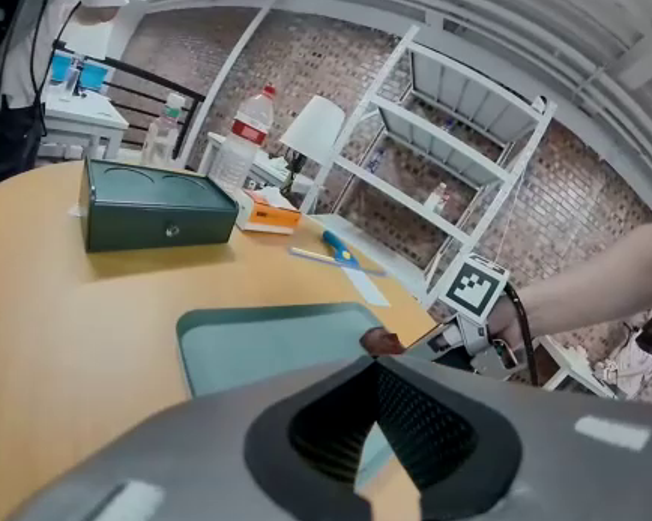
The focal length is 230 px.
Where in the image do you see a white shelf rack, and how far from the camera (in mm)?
(440, 164), 1561 mm

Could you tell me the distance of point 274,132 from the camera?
2.168 metres

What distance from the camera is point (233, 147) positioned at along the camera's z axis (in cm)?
56.8

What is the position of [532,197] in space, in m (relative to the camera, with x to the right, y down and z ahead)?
(1.687, -0.513, 1.359)

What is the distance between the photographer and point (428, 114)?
1.543 m

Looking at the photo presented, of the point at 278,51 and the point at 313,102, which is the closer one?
the point at 313,102

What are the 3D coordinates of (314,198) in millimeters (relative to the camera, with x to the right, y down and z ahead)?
(-79, -398, 1446)

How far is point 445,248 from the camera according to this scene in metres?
1.715

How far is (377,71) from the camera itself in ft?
5.444

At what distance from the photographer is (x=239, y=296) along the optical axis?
34.1 centimetres

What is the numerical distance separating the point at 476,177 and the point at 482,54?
50.69 inches

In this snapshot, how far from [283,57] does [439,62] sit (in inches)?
72.62

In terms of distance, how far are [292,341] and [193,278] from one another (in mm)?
170

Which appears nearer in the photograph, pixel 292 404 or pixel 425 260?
pixel 292 404

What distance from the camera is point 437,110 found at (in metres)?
1.505

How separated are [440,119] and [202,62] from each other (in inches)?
125.82

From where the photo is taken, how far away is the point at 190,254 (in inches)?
14.13

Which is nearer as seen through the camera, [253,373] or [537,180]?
[253,373]
